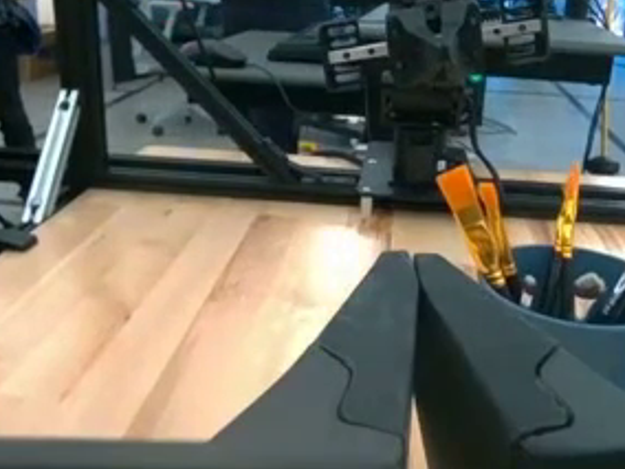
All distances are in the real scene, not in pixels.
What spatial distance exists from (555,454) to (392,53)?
0.53 m

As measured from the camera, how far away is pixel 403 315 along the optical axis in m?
0.08

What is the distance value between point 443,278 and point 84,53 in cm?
71.2

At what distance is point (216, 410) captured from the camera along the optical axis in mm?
426

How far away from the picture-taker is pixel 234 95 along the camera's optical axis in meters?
1.15

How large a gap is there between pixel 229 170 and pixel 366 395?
29.61 inches

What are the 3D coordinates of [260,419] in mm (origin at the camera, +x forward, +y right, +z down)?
(62, -4, 16)

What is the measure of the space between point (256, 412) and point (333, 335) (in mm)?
16

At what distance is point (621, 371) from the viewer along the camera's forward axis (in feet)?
0.93

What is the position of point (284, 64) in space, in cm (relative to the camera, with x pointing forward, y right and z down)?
(119.8, -4.5, -28.6)

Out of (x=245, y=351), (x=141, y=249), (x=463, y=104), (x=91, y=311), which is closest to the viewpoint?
(x=245, y=351)

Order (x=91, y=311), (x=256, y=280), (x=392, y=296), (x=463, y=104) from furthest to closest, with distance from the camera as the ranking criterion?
(x=463, y=104) → (x=256, y=280) → (x=91, y=311) → (x=392, y=296)

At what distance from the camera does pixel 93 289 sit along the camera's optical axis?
564mm

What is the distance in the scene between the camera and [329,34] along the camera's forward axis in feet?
1.90

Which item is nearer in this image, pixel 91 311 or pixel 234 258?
pixel 91 311

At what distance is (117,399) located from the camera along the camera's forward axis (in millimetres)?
434

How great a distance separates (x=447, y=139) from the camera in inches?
30.40

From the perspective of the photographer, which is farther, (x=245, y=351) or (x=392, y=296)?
(x=245, y=351)

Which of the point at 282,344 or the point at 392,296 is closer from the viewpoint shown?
the point at 392,296

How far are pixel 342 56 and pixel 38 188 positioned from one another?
1.092 feet

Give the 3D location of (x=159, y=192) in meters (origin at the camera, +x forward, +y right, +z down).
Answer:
(0.782, -0.165, -0.046)

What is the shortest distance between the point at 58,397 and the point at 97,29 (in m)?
0.43

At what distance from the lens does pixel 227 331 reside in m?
0.51
